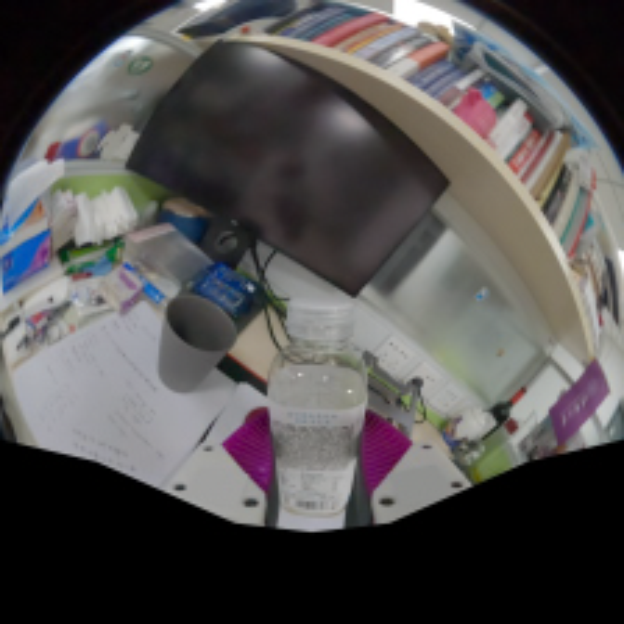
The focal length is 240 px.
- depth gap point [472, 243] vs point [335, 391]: 35.5 centimetres
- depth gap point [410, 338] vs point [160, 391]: 31.5 centimetres
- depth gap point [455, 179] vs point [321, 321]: 23.7 centimetres
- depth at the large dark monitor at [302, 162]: 34.8 centimetres
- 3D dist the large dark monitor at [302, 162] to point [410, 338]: 45.1 centimetres
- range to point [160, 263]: 33.7 centimetres
